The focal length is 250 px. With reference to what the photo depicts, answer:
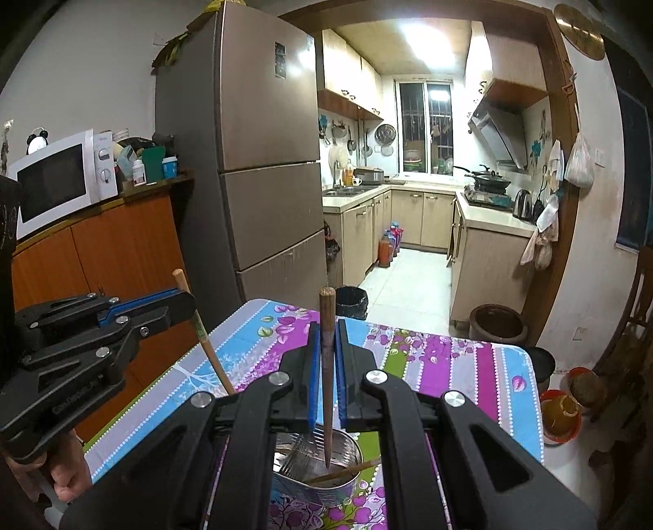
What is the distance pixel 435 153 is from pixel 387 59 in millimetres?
1428

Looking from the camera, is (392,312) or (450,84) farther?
(450,84)

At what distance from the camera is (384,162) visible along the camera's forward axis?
121.65 inches

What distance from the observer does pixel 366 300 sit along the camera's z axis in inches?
62.73

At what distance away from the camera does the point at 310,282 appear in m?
1.257

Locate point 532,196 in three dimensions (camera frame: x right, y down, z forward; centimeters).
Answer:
(141.5, -50.5, 124.7)

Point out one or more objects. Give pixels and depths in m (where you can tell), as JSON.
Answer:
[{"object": "orange cabinet", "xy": [114, 253], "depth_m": 0.608}, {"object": "microwave", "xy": [61, 175]}, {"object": "holder", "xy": [321, 470], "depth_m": 0.271}]

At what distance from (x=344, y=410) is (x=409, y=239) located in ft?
10.171

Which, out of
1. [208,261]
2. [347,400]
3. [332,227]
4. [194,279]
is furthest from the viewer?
[332,227]

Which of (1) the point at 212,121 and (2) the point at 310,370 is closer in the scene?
(2) the point at 310,370

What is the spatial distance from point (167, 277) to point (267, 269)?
408mm

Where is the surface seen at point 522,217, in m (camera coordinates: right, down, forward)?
(1.336, -0.360, 1.309)

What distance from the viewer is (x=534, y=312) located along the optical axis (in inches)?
44.47

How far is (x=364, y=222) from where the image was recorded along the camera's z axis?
209.3 cm

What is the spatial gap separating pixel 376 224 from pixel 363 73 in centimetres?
168.1

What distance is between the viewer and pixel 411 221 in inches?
112.36

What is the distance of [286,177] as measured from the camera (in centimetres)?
95.2

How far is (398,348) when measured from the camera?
1.686 feet
